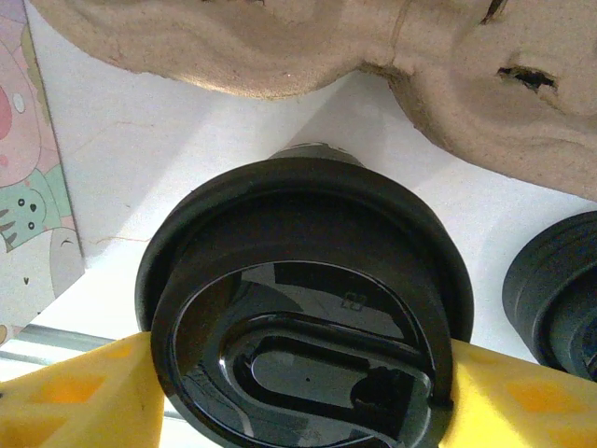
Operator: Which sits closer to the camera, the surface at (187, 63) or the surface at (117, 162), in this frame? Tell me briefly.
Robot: The surface at (187, 63), it seems.
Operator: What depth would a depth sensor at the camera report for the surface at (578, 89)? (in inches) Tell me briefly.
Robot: Looks like 5.0 inches.
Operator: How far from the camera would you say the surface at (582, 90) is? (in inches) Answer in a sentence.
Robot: The depth is 5.0 inches.
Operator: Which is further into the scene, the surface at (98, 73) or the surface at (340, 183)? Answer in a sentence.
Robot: That would be the surface at (98, 73).
